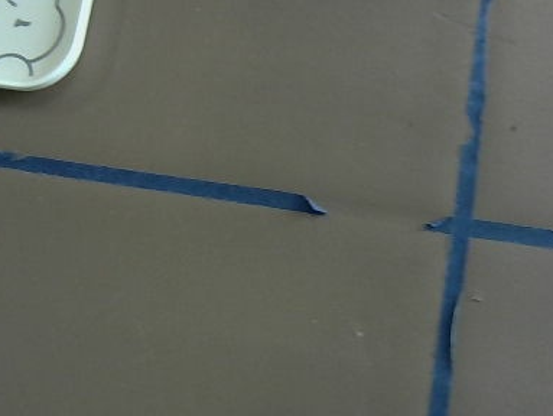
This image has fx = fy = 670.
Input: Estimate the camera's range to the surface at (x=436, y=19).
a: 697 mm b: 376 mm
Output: b
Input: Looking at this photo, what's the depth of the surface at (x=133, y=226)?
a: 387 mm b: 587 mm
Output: a
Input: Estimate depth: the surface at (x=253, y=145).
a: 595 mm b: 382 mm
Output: b
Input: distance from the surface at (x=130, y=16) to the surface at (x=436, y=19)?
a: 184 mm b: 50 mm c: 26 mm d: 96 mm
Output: a
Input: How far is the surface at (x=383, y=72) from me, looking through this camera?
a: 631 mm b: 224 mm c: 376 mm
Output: c
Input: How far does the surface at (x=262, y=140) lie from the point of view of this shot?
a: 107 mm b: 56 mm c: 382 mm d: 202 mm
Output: c
